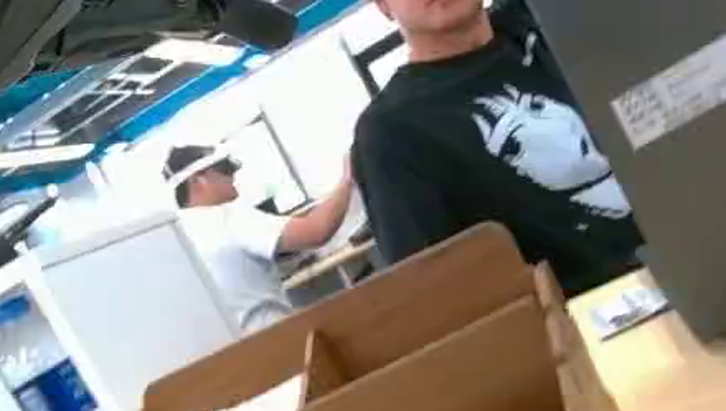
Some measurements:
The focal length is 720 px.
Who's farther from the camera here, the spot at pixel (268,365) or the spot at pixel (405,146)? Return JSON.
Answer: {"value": "spot at pixel (405,146)"}
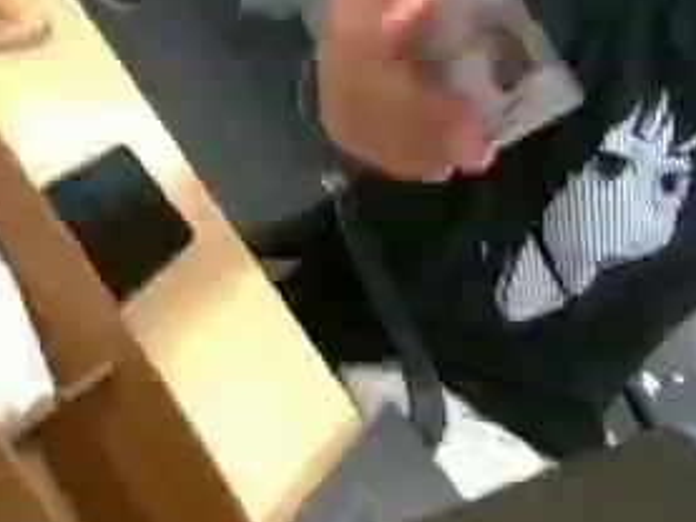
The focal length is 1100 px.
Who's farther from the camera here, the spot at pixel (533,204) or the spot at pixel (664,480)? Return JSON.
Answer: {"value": "spot at pixel (533,204)"}
